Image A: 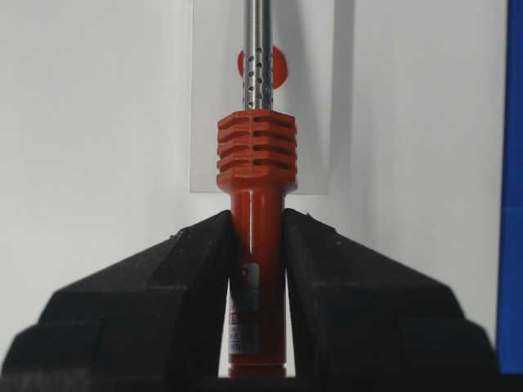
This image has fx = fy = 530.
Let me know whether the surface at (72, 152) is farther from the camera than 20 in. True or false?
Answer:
false
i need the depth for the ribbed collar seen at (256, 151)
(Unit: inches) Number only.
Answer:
5.9
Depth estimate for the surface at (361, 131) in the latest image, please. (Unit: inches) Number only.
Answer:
9.5
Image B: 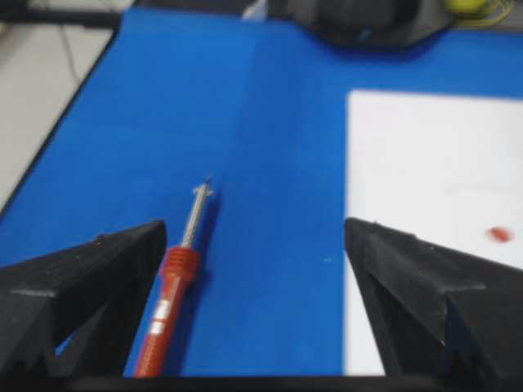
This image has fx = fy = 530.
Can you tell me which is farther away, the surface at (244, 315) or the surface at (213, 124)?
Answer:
surface at (213, 124)
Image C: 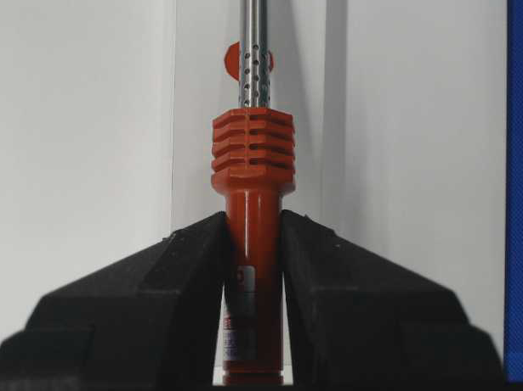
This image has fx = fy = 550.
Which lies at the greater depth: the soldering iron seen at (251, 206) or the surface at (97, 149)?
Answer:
surface at (97, 149)
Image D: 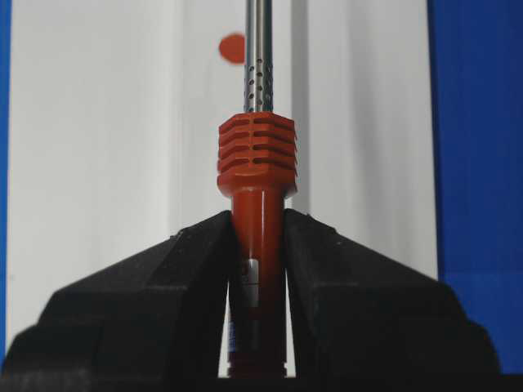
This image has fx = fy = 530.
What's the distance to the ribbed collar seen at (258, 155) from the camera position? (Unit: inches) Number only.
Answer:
5.9
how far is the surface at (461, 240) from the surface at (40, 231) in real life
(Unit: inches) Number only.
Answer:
9.1
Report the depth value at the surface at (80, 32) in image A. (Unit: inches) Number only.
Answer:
9.1
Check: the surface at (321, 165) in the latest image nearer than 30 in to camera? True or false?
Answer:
true
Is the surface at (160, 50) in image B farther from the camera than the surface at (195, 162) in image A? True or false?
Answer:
true
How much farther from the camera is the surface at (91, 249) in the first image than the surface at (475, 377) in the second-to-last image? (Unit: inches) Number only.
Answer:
6.4
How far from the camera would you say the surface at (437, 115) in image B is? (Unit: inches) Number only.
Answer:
17.0
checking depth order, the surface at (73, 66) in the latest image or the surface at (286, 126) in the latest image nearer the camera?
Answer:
surface at (286, 126) in the latest image
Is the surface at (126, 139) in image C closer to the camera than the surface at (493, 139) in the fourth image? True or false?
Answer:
true
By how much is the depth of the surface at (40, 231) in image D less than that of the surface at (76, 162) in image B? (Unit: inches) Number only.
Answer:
5.8
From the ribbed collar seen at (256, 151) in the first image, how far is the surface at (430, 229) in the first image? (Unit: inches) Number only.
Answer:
5.0
